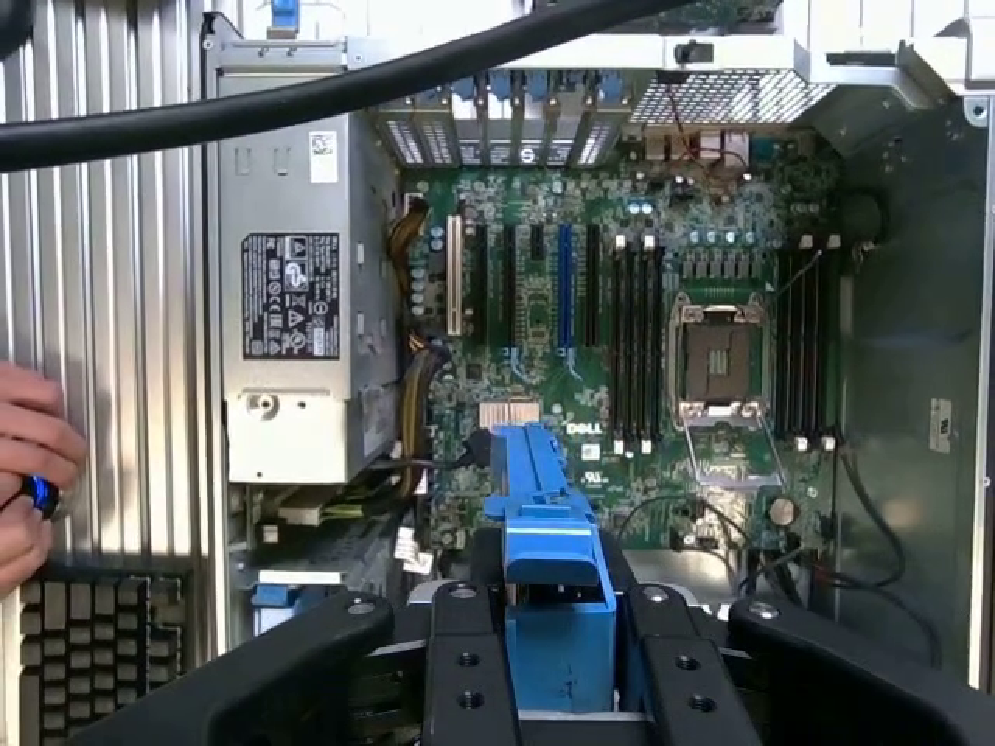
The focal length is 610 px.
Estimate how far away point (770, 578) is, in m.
0.48
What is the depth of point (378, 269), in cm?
38.7
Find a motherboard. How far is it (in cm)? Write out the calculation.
Position in the image: (641, 306)
Endpoints: (621, 159), (632, 547)
Apparent size = √((632 − 621)² + (547 − 159)²) = 388 px
Real size ≈ 29.4 cm
Distance = focal length × real size / apparent size = 610 × 29.4 / 388 = 46.2 cm
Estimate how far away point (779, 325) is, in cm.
45.9
